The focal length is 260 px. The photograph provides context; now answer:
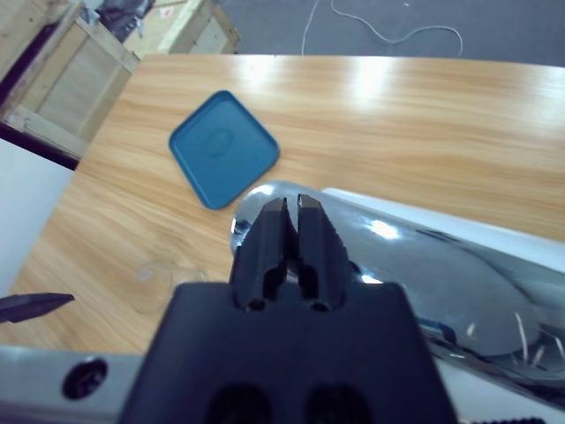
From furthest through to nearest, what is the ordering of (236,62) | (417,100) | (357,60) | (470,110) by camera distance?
(236,62), (357,60), (417,100), (470,110)

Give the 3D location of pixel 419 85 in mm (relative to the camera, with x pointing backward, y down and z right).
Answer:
(-380, -202, 190)

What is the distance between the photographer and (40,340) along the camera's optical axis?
506 millimetres

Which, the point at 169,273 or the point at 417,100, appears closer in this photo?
the point at 417,100

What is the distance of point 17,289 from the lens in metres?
0.584

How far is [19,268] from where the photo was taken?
23.61 inches

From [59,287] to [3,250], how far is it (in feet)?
0.828

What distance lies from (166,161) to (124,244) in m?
0.179

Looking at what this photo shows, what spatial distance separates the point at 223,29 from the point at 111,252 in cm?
116.4

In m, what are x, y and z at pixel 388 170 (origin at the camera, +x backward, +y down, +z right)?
(-0.359, -0.073, 0.136)

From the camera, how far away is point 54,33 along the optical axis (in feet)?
2.252

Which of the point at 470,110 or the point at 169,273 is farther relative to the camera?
the point at 169,273

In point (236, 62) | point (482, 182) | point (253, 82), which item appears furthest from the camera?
point (236, 62)

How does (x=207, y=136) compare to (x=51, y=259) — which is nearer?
(x=207, y=136)

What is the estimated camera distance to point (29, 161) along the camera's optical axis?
0.613m

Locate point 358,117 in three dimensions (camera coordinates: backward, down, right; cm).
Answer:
(-39.9, -16.2, 10.6)

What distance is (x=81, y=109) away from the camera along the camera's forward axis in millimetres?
812

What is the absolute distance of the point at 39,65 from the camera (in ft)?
2.247

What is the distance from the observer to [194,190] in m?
0.458

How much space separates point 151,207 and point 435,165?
48.2 centimetres

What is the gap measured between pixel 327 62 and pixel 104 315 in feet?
1.942

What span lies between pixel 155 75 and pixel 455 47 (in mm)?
1331

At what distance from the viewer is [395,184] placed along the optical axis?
0.350 metres
